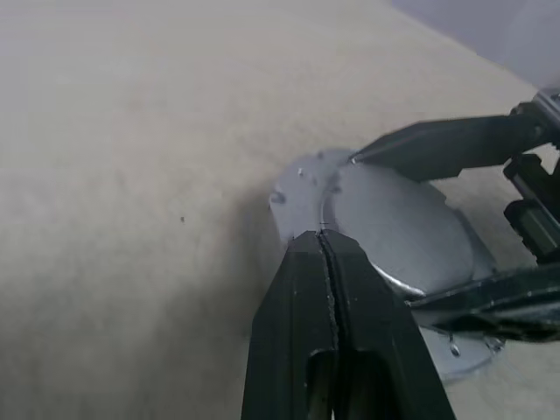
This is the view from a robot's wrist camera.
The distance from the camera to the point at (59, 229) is 133 millimetres.
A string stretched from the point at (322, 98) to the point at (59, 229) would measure 199 millimetres.
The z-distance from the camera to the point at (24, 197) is 139 millimetres.
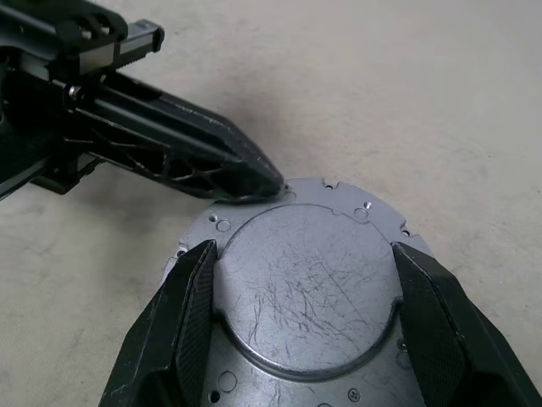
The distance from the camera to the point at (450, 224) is 132 millimetres.
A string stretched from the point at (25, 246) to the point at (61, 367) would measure 51 millimetres.
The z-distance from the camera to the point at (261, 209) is 114 millimetres.
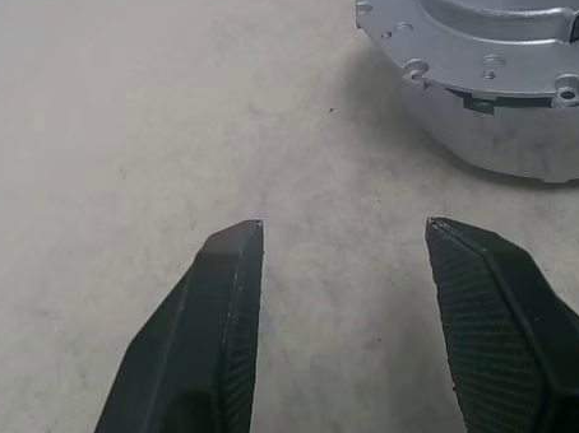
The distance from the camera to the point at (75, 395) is 129 millimetres.
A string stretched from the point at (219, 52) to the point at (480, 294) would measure 163 millimetres.
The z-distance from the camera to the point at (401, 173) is 143 millimetres.
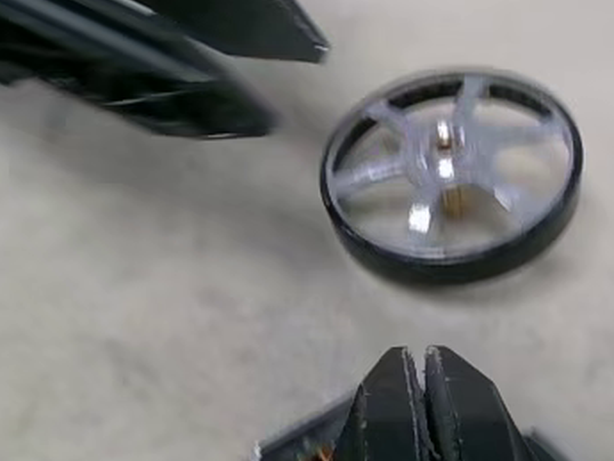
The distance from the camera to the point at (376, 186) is 184 millimetres.
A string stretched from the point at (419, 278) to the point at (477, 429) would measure 83 millimetres.
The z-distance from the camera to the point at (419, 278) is 154 millimetres.
